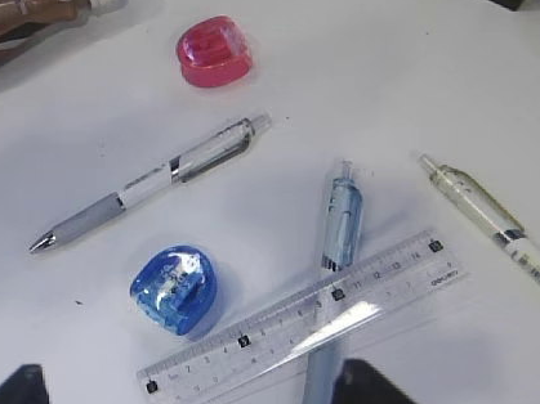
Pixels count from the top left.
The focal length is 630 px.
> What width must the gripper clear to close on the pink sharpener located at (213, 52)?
0.039 m
